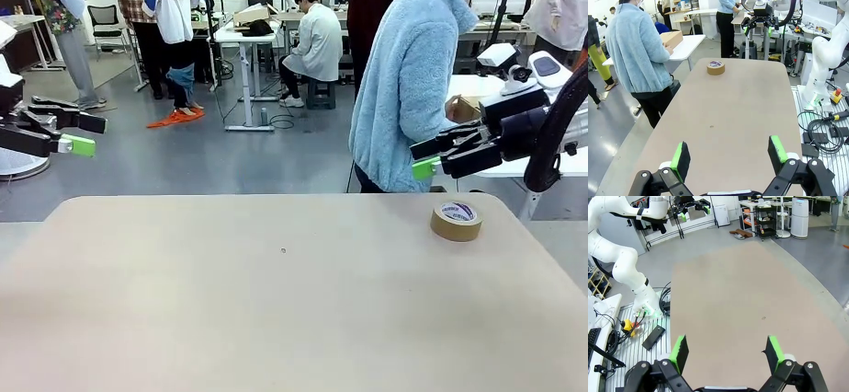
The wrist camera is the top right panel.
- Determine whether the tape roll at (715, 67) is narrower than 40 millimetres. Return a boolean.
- false
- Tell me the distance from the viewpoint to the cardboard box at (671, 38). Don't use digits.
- one thousand two hundred eighteen millimetres
